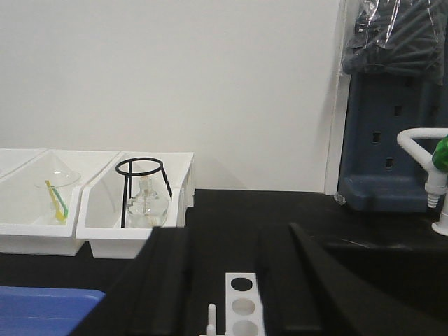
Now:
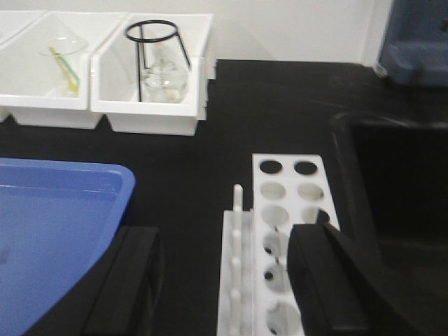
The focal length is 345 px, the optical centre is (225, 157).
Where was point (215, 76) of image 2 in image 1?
[193, 204]
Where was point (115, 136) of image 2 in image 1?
[94, 261]
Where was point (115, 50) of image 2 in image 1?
[105, 183]
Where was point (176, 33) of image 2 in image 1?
[161, 168]
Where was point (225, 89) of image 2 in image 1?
[203, 216]
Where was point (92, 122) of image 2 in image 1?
[74, 248]
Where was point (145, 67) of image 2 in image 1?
[130, 197]
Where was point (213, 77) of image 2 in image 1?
[192, 204]
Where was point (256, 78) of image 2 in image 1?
[231, 206]
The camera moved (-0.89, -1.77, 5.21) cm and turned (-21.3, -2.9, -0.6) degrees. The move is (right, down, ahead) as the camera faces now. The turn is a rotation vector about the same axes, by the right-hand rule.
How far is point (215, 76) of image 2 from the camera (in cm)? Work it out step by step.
Same point in image 1: (193, 204)
Lens distortion: small
Without the rotation = (193, 204) rotated by (21.3, 2.9, 0.6) degrees = (210, 74)
Parallax in x = 210 - 215 = -5 px, too small to triangulate
Depth by eye ≈ 67.7 cm
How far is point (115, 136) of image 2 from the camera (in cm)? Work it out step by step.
Same point in image 1: (94, 261)
Lens distortion: small
Without the rotation = (94, 261) rotated by (21.3, 2.9, 0.6) degrees = (118, 128)
Parallax in y = 128 - 136 = -8 px, too small to triangulate
Depth by eye ≈ 54.2 cm
